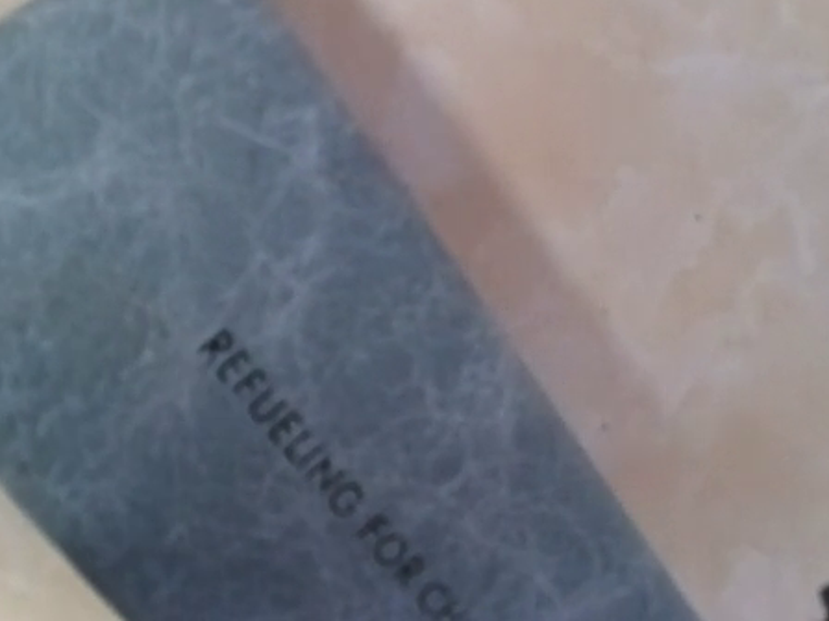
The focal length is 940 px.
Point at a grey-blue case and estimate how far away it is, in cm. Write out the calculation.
Position in the image: (123, 233)
Opposite edges: (48, 535), (443, 249)
Apparent span = √((443 - 48)² + (535 - 249)²) = 488 px
True span ≈ 6.4 cm
Depth = focal length · true span / apparent span = 940 · 6.4 / 488 = 12.3 cm
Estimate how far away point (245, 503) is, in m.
0.12
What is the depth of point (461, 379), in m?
0.13
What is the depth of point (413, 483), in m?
0.13
